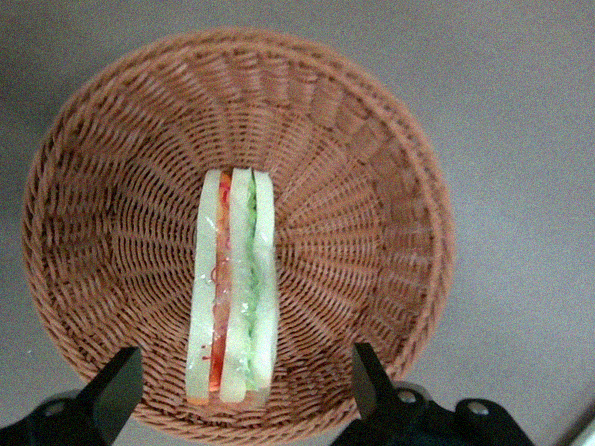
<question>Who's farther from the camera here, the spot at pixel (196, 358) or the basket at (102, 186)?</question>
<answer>the basket at (102, 186)</answer>
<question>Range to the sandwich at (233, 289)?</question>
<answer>20.9 centimeters</answer>
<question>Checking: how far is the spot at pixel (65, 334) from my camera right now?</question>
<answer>25.3 centimeters</answer>
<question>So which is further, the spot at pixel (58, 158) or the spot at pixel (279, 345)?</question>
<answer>the spot at pixel (279, 345)</answer>
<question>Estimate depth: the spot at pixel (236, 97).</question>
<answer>26.2 centimeters</answer>
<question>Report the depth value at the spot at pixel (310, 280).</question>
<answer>28.8 centimeters</answer>
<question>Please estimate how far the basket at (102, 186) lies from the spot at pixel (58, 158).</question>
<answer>4.1 centimeters</answer>
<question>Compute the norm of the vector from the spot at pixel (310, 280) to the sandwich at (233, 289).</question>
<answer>9.2 centimeters</answer>
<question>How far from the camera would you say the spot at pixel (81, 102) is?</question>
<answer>22.6 centimeters</answer>
